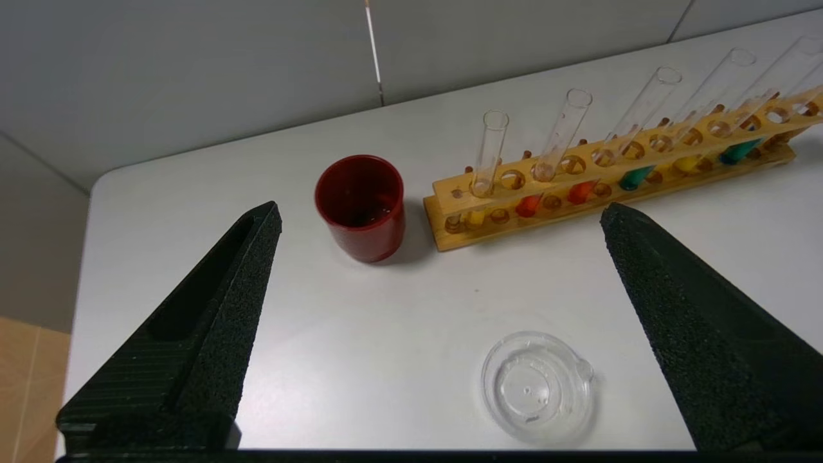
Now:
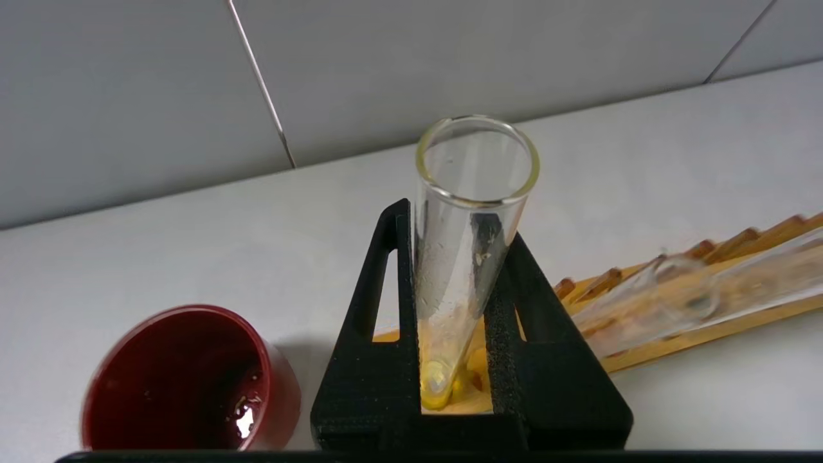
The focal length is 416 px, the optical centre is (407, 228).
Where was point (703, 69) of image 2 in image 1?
[665, 31]
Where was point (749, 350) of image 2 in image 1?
[677, 202]
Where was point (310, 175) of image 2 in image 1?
[397, 108]
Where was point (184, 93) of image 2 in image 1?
[333, 52]
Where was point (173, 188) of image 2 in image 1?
[312, 118]
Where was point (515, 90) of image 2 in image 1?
[531, 48]
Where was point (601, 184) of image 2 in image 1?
[589, 109]
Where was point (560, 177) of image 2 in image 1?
[562, 105]
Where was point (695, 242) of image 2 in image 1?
hidden
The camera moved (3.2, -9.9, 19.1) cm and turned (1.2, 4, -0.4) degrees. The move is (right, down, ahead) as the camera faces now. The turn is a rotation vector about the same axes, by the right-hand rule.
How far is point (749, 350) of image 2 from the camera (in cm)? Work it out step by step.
Same point in image 1: (677, 202)
Lens distortion: small
Corrected for the turn = (677, 202) rotated by (-1.2, -4, 0.4) degrees = (637, 213)
Disparity in y = 213 - 350 = -137 px
Pixels from centre = 213 - 228 = -15 px
Depth = (focal length * move down - pixels from centre * move ahead) / disparity = (416 * (-9.9) - (-15) * 19.1) / (-137) = (-4118.4 - (-286.5)) / (-137) = -3831.9 / (-137) = 28.0 cm
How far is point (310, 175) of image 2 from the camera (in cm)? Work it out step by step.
Same point in image 1: (397, 108)
Lens distortion: small
Corrected for the turn = (397, 108) rotated by (-1.2, -4, 0.4) degrees = (369, 117)
Disparity in x = 369 - 310 = 59 px
Pixels from centre = 369 - 407 = -38 px
Depth = (focal length * move right - pixels from centre * move ahead) / disparity = (416 * 3.2 - (-38) * 19.1) / 59 = (1331.2 - (-725.8)) / 59 = 2057 / 59 = 34.9 cm
